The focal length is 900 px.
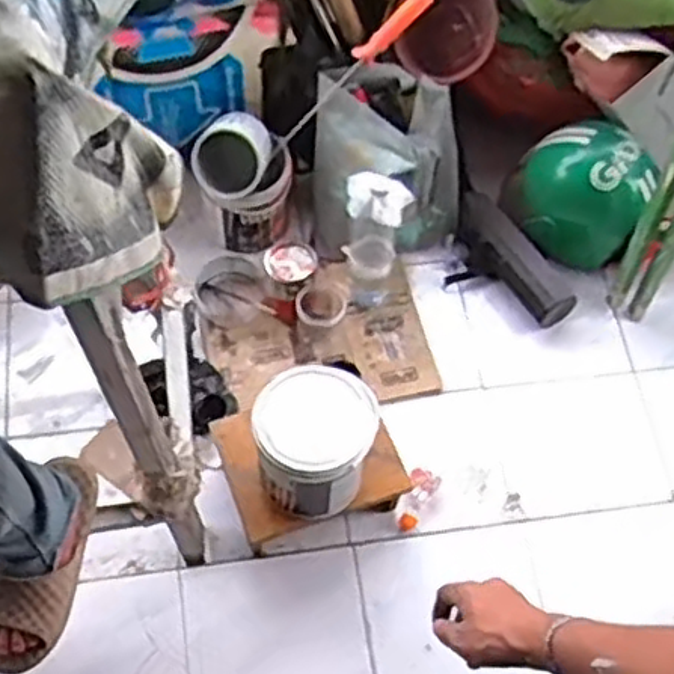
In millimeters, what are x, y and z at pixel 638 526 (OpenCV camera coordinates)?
(526, 333, 1556)

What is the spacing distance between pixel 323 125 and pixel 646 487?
2.985 ft

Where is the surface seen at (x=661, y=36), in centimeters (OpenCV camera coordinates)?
(58.4, -53.5, 171.0)

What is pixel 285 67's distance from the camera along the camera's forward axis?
5.814ft

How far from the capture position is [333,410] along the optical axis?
135.7 cm

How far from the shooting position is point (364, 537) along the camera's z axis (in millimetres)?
1554

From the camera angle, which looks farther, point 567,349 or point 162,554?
point 567,349

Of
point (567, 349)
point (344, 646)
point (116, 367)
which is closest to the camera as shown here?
point (116, 367)

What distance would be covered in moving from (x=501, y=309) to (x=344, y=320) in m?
0.325

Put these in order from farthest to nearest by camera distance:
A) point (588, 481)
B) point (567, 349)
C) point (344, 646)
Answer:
point (567, 349), point (588, 481), point (344, 646)

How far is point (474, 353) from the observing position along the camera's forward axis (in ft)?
6.072

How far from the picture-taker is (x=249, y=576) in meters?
1.492

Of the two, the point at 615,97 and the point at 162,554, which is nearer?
the point at 162,554

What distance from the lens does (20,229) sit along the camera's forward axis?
810 mm

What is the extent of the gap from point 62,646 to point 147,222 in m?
0.861

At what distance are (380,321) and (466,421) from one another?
276 millimetres

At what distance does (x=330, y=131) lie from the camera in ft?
5.841

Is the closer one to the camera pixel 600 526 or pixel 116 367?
pixel 116 367

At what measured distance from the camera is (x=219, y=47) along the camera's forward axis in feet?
5.646

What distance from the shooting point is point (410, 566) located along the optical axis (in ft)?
4.970

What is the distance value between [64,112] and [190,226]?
122.7 centimetres

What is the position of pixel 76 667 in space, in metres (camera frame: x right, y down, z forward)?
(-0.432, 0.545, 1.428)

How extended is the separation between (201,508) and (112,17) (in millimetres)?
816
